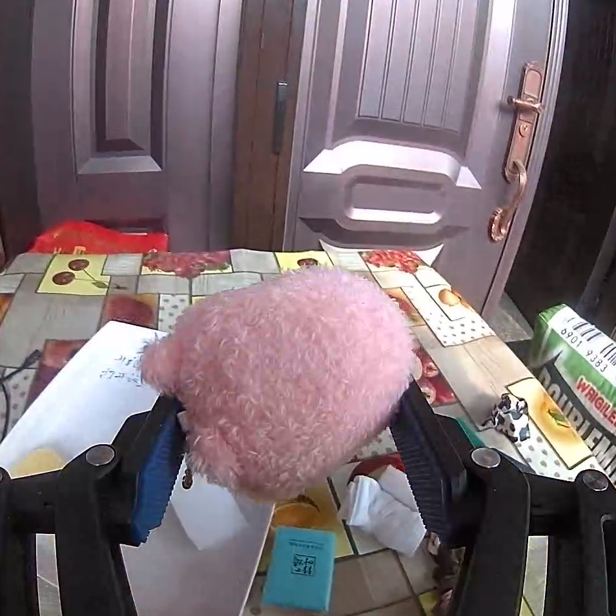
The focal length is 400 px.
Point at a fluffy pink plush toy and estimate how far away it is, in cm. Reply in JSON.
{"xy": [283, 379], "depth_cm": 9.2}
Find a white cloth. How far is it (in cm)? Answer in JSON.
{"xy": [383, 509], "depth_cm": 30.4}
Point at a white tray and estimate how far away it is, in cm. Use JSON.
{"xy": [83, 418], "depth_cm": 37.3}
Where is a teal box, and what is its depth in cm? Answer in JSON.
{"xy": [299, 567], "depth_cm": 25.4}
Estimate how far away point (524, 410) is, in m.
0.427
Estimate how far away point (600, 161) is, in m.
1.400
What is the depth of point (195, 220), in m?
0.937
